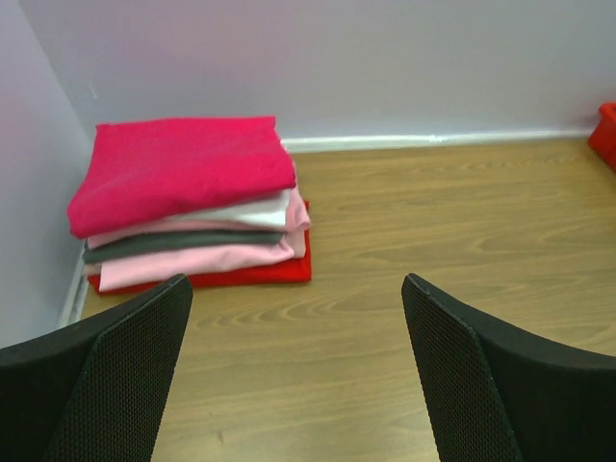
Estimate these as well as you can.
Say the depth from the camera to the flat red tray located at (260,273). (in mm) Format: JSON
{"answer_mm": 484}
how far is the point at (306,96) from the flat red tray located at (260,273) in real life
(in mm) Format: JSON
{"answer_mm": 326}
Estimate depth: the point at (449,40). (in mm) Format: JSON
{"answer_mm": 586}
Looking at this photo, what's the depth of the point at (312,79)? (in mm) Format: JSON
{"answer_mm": 612}
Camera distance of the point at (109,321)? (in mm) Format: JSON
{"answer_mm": 95}
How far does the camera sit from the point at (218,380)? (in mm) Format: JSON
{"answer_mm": 425}
